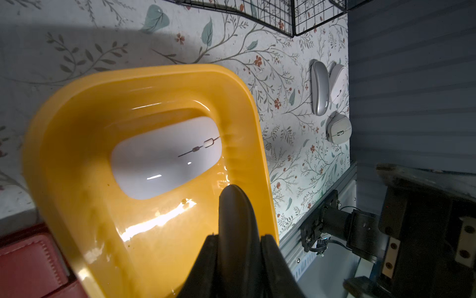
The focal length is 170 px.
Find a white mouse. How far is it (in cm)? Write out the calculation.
Location: (166, 156)
Edges: (158, 129), (177, 187)
Span in the image = √((177 − 158)² + (187 − 129)²) = 61 px
Real span ≈ 5.6 cm
Distance from the camera = focal length × real span / span in the image = 170 × 5.6 / 61 = 15.6 cm
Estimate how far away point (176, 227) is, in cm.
18.8
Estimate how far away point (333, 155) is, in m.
0.471
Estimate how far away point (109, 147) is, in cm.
14.5
